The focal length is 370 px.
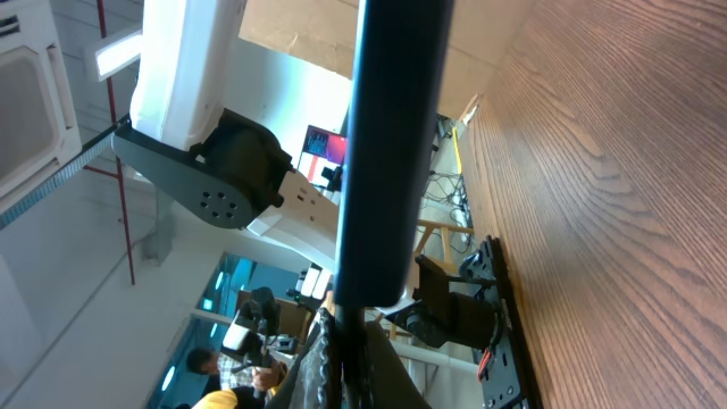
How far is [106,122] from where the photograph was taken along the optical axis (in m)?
3.459

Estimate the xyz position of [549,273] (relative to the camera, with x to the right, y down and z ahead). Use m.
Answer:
(0.219, 0.082, 0.426)

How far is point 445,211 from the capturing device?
10.346 feet

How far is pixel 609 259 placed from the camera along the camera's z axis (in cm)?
35.2

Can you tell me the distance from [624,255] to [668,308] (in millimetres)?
64

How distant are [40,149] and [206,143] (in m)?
2.778

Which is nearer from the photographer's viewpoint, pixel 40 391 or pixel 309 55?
pixel 309 55

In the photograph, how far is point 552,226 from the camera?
44.7 cm

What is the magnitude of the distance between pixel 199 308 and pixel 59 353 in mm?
1356

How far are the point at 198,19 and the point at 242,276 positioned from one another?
16.495 feet

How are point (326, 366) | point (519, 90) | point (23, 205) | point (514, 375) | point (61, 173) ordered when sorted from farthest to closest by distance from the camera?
point (61, 173)
point (23, 205)
point (519, 90)
point (514, 375)
point (326, 366)

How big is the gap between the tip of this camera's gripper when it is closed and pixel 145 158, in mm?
270

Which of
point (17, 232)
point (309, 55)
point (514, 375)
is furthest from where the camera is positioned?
point (17, 232)

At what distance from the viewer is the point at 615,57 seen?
43.5cm

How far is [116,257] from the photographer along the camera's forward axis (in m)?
4.315

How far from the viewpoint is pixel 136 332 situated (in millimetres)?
4041

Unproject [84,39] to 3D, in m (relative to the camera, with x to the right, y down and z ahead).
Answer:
(-2.281, -1.354, 3.023)

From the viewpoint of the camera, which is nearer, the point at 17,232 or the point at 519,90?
the point at 519,90

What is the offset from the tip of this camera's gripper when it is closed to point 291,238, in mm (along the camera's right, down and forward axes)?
(-67, 0, 267)

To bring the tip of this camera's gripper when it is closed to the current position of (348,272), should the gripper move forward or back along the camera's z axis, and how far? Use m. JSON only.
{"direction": "back", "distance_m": 0.025}

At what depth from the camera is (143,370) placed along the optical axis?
12.609ft

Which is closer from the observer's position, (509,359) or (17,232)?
(509,359)

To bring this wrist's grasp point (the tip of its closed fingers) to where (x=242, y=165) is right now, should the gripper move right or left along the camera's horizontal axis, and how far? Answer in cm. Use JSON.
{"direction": "left", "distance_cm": 10.4}

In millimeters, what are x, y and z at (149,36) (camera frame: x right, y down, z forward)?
(-140, -110, 243)

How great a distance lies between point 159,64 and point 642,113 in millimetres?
440

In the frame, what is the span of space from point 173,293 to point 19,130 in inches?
111.44

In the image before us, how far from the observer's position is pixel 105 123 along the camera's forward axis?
3458 mm
